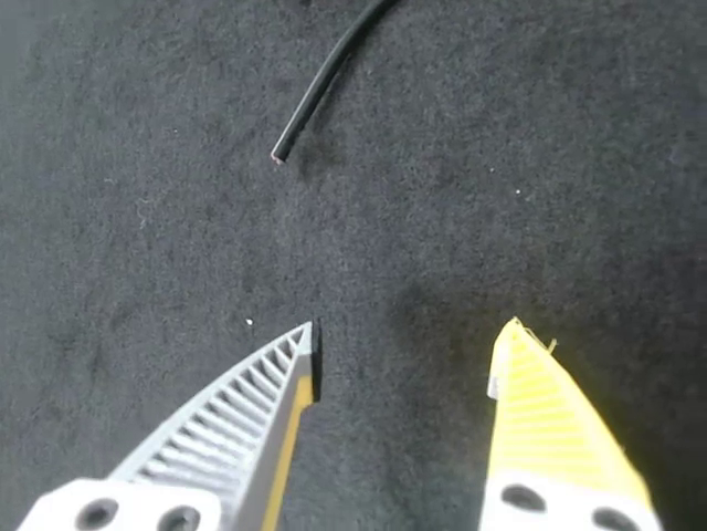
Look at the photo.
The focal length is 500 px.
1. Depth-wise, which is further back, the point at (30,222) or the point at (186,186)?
The point at (30,222).
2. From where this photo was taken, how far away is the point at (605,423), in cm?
12.1 centimetres.
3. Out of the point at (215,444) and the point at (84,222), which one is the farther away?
The point at (84,222).
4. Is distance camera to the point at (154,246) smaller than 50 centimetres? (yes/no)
Yes.
